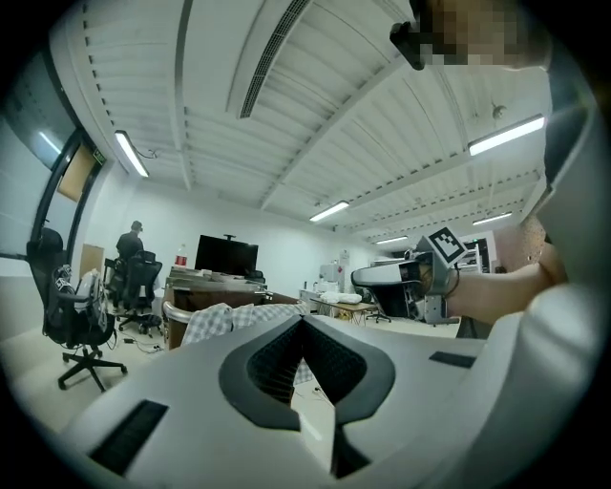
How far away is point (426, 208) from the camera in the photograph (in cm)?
312.1

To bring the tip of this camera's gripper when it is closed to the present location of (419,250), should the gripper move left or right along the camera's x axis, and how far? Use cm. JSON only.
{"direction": "right", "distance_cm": 18.3}

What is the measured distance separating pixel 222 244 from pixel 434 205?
5.168m

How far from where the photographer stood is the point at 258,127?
62.61 inches

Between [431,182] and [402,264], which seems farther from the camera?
[431,182]

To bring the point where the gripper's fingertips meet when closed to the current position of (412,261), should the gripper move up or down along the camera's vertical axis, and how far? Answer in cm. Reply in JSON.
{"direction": "up", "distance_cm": 2.7}

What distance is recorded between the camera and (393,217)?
388.8 centimetres

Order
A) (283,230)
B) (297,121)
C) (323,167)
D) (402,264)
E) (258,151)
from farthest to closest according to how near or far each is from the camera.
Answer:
(283,230)
(323,167)
(258,151)
(297,121)
(402,264)

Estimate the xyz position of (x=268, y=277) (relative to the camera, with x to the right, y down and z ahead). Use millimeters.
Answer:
(-878, 867, 3489)

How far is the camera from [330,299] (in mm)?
2318

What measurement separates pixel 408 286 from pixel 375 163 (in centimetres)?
260.0

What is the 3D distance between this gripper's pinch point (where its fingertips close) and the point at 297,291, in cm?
400.5

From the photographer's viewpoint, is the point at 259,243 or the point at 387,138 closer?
the point at 387,138

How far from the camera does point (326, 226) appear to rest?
15.965 feet

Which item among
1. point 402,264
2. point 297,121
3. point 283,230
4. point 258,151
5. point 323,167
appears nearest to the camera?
point 402,264

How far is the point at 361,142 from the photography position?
5.699 feet

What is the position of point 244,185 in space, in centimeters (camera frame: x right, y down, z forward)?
(-134.2, -130.1, 302.2)

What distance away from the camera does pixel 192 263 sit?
8.647 feet

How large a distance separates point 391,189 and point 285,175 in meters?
2.088

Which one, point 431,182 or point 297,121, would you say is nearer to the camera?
point 297,121

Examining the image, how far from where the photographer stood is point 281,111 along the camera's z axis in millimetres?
1367

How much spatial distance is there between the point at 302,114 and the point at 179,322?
2.108m

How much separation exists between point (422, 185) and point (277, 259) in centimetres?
376.0

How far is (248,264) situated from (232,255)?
0.396 m

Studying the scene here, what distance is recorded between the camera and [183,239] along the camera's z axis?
2599mm

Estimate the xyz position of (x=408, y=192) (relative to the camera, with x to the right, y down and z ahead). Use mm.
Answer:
(2294, -1112, 2678)

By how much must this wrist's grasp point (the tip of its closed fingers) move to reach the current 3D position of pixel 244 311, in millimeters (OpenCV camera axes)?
(-138, 99, 177)
